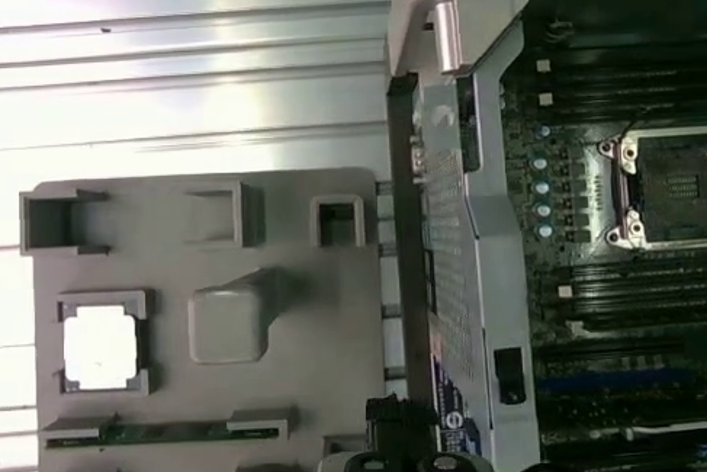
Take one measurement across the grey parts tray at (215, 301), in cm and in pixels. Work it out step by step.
Actual size ≈ 21.6 cm
Edges: (37, 349), (381, 333)
Apparent size = √((381 - 37)² + (349 - 333)²) = 344 px
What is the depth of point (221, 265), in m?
0.362
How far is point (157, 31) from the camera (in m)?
0.374
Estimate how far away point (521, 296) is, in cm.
20.2
